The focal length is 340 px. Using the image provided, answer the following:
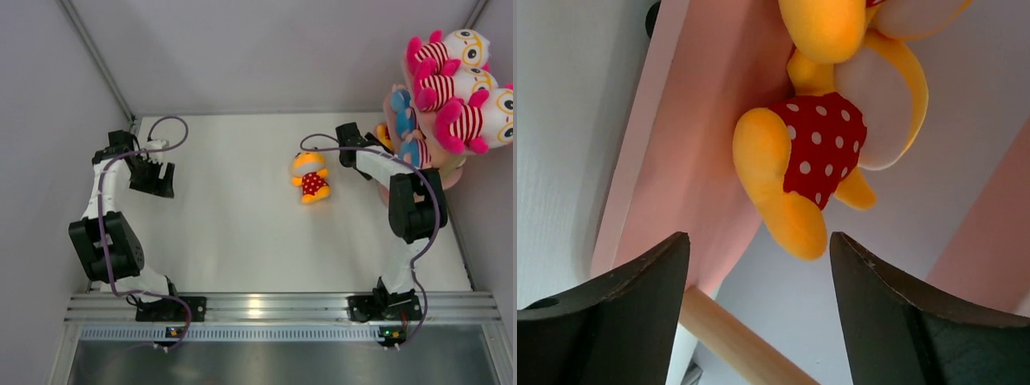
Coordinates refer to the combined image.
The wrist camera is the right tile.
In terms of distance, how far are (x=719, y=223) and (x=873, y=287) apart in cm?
18.2

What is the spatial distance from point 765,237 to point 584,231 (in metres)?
0.258

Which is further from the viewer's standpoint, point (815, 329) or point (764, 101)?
point (815, 329)

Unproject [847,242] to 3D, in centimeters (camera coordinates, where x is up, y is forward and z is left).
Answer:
(-1.8, 12.4, -2.7)

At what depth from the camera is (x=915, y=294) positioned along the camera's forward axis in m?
0.081

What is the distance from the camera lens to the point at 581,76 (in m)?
0.140

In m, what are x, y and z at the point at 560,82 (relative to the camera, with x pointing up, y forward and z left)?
(0.044, 0.134, 0.086)

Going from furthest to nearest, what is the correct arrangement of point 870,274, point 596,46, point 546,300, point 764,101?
point 764,101, point 596,46, point 870,274, point 546,300

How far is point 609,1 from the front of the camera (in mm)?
135

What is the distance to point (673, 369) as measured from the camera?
1.374ft

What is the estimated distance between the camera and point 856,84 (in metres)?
0.235

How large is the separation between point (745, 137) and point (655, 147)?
0.161 feet

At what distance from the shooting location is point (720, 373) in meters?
0.514

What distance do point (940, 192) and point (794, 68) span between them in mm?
170

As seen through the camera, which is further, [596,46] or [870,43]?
[870,43]

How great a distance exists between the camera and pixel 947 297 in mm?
79

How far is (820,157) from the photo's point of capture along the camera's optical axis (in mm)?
211

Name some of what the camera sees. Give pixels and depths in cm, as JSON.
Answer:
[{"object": "pink board", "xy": [708, 109], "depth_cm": 17.6}, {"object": "shelved polka-dot doll", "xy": [824, 149], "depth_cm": 21.2}, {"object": "pale wooden post", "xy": [742, 348], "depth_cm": 24.6}]
